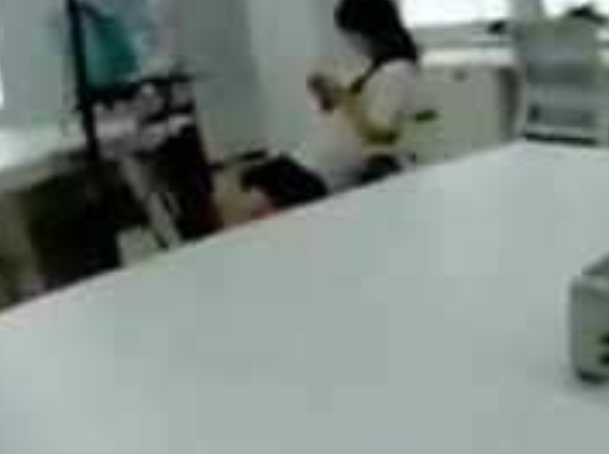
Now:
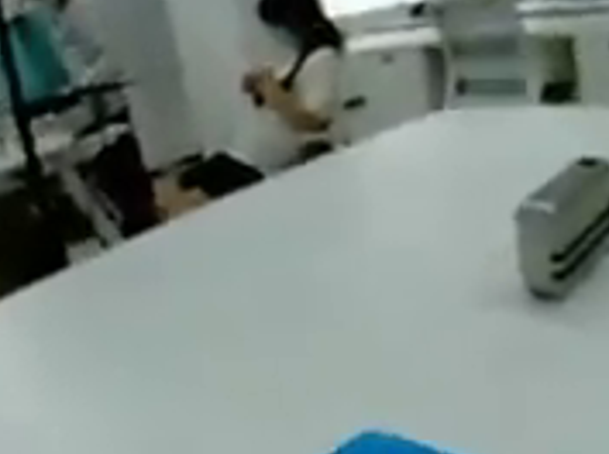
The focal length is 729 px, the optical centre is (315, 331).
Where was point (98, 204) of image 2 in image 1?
[155, 193]
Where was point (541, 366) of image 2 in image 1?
out of view
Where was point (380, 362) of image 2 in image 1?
[410, 432]
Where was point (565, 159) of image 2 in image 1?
out of view
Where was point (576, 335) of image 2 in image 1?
out of view
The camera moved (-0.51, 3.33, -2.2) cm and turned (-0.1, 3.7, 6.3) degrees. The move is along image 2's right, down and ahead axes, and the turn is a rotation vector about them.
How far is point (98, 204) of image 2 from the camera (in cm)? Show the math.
Match in image 1: (155, 193)
Lens distortion: too large to triangulate
Estimated depth ≈ 231.9 cm
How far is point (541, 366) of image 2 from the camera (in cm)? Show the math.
Match in image 1: out of view, so can't triangulate
Estimated depth ≈ 39.5 cm
